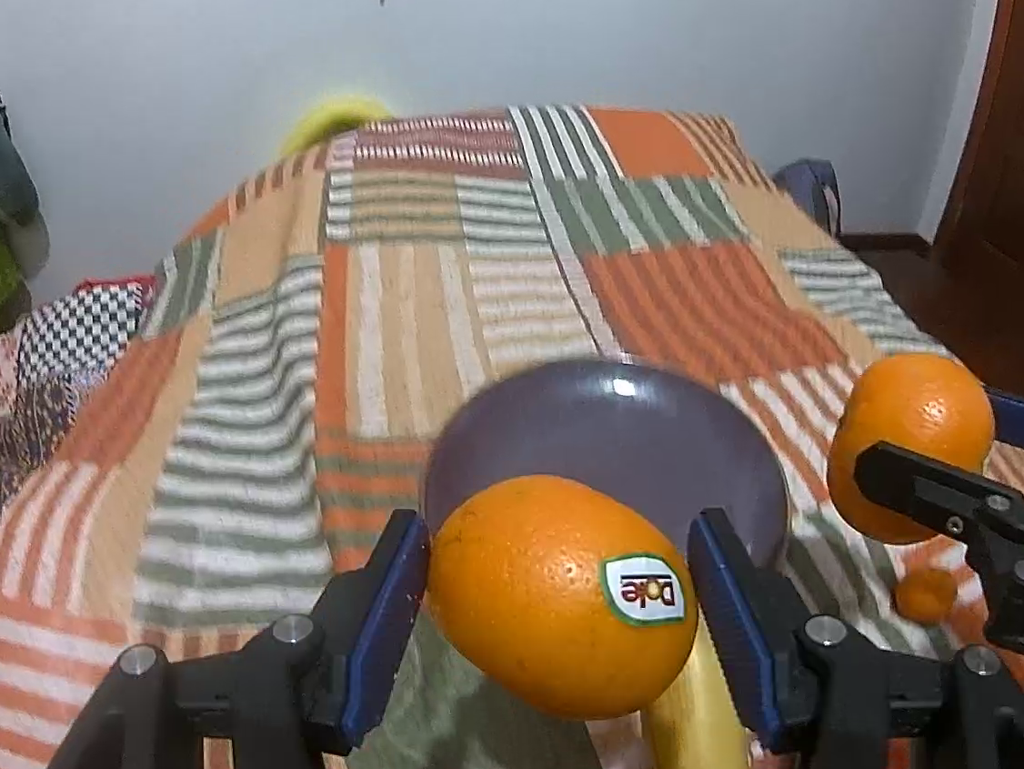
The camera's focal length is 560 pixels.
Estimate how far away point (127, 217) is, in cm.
103.1
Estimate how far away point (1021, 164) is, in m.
1.364
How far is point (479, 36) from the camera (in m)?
1.084
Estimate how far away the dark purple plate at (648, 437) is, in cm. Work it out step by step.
Actual span ~ 19.0 cm
Opposite edges: (438, 438), (780, 472)
Span in pixels = sqrt((780 - 438)**2 + (472 - 438)**2) = 344 px
Distance from the camera = focal length * actual span / span in pixels = 560 * 19.0 / 344 = 30.9 cm
